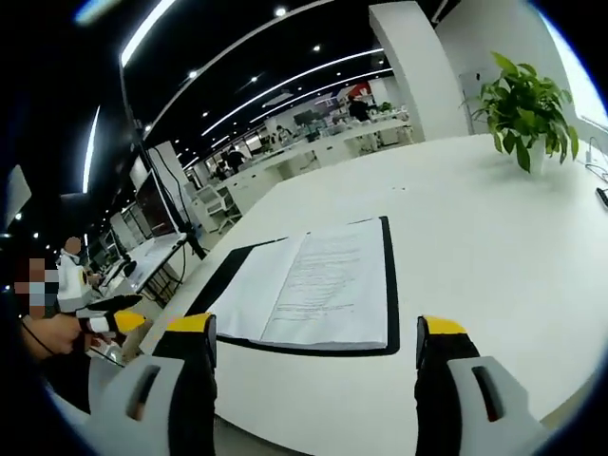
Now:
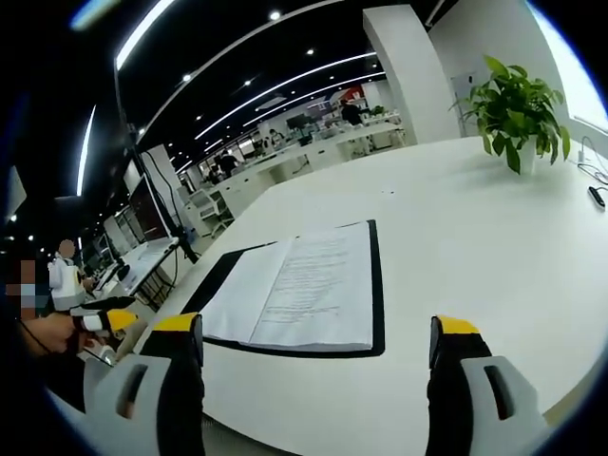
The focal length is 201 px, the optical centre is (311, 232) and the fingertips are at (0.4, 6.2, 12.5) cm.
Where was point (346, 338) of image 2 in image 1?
[360, 336]
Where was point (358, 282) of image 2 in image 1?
[372, 279]
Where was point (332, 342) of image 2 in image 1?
[346, 340]
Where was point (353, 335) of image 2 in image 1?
[368, 334]
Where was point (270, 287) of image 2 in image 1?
[281, 284]
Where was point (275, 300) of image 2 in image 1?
[287, 297]
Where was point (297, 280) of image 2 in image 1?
[310, 277]
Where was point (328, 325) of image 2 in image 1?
[341, 323]
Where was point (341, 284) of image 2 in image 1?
[355, 281]
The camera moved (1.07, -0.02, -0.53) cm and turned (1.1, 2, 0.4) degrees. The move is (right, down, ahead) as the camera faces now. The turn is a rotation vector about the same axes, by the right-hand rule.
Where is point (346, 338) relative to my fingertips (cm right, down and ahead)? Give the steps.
In image 1: (360, 336)
Lens distortion: too large to triangulate
Depth by eye ≈ 22.4 cm
Right of the camera ≈ 4.3 cm
Down from the camera ≈ 13.3 cm
Offset = (right, down, depth) − fingertips = (4.3, 13.3, 22.4) − (0.4, 6.2, 12.5) = (3.9, 7.1, 9.9) cm
Between the fingers? no
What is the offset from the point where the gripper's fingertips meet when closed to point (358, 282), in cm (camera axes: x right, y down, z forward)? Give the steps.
In image 1: (372, 279)
Lens distortion: small
Without the rotation = (372, 279) rotated by (-1.1, -2, -0.4) degrees = (365, 282)
Shift in x = 365 − 358 = 7 px, too small to triangulate
Depth by eye ≈ 30.4 cm
Right of the camera ≈ 7.4 cm
Down from the camera ≈ 8.0 cm
Offset = (right, down, depth) − fingertips = (7.4, 8.0, 30.4) − (0.4, 6.2, 12.5) = (7.0, 1.8, 17.9) cm
Between the fingers? no
